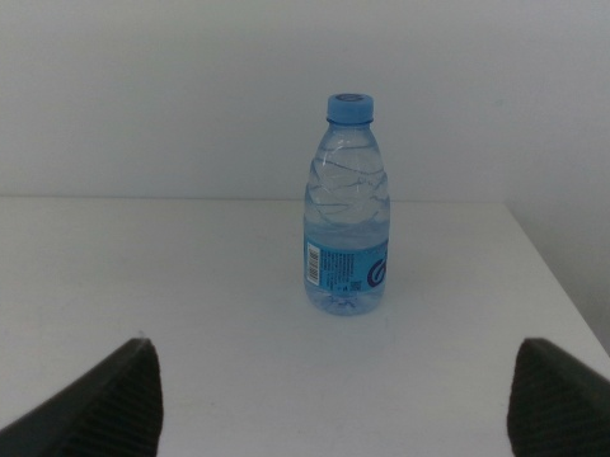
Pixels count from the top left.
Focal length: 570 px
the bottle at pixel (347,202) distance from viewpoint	16.0 in
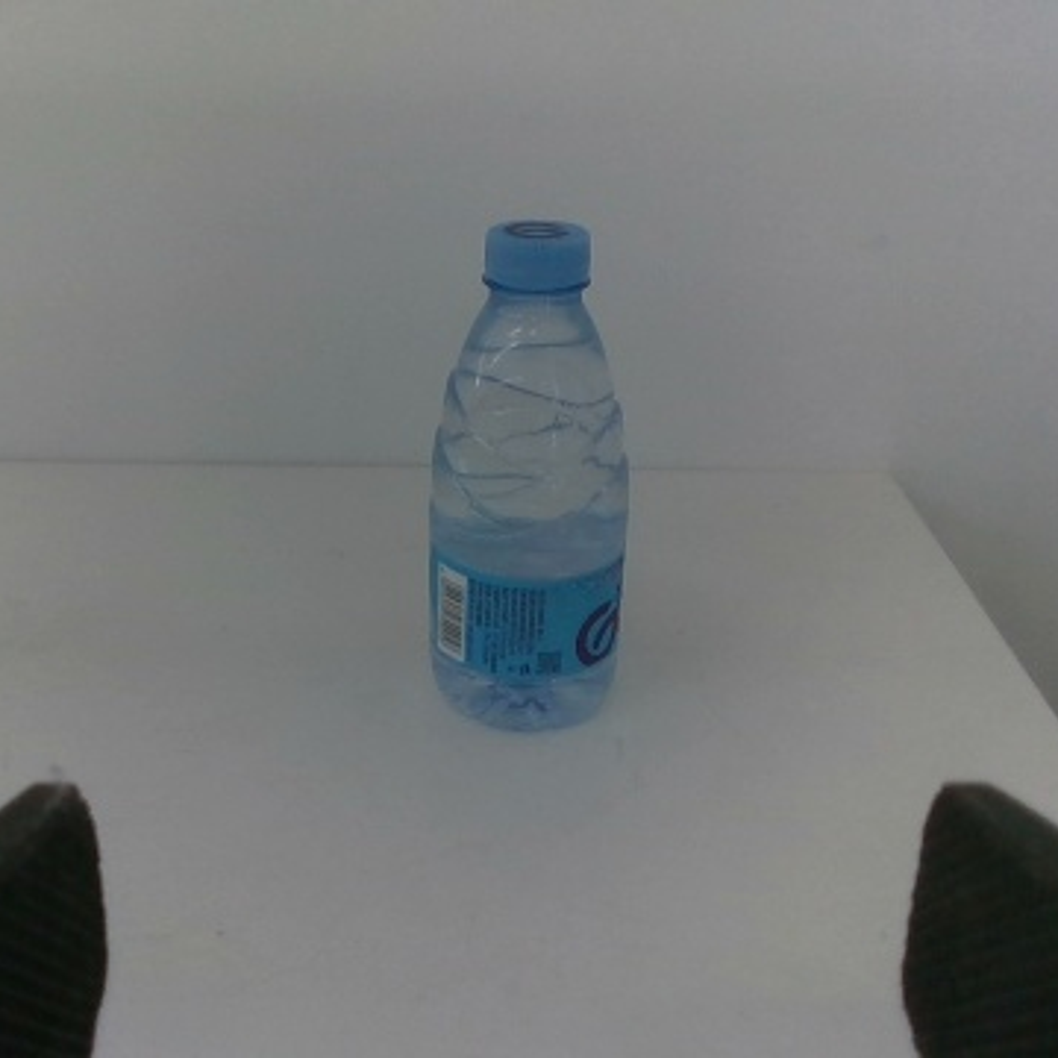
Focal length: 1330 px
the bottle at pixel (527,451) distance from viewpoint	16.0 in
